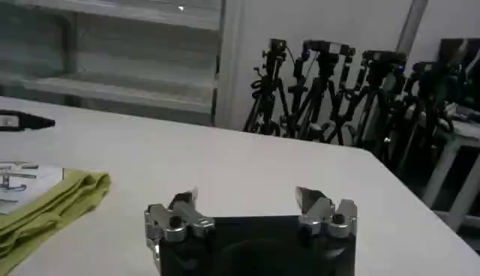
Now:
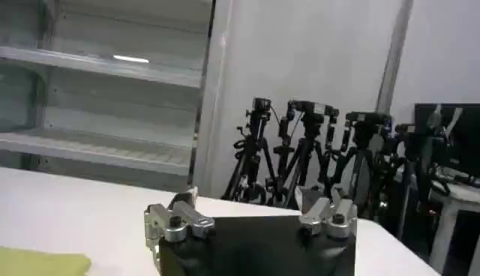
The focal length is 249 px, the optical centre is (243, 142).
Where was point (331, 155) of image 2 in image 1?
[344, 94]
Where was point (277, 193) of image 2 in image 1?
[290, 129]
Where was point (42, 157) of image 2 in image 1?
[83, 99]
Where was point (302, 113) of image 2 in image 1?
[317, 53]
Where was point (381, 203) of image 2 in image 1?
[385, 139]
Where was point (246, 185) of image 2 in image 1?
[262, 122]
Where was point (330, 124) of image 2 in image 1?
[345, 64]
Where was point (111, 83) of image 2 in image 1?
[133, 26]
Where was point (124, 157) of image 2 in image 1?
[154, 97]
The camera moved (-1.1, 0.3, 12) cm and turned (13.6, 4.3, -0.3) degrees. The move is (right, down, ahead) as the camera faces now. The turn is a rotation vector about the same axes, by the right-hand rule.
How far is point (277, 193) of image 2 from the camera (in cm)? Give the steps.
In image 1: (290, 129)
Lens distortion: small
Without the rotation = (290, 129) rotated by (-13.6, -4.3, 0.3) degrees = (271, 189)
Shift in x = 271 - 277 = -6 px, too small to triangulate
Depth by eye ≈ 117.8 cm
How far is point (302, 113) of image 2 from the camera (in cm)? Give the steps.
In image 1: (317, 53)
Lens distortion: small
Without the rotation = (317, 53) rotated by (-13.6, -4.3, 0.3) degrees = (294, 117)
Shift in x = 294 - 302 = -8 px, too small to triangulate
Depth by eye ≈ 122.4 cm
